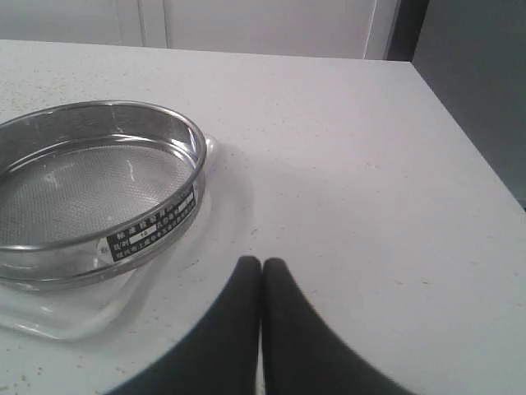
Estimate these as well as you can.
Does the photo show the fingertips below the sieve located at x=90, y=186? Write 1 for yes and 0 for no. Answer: 1
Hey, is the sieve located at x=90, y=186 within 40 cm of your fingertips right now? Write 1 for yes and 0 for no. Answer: 1
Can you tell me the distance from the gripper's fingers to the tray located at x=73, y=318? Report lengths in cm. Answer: 21.2
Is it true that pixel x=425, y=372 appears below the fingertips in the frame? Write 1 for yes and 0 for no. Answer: 1
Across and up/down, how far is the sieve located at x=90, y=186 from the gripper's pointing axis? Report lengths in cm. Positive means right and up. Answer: -15.8, -6.8
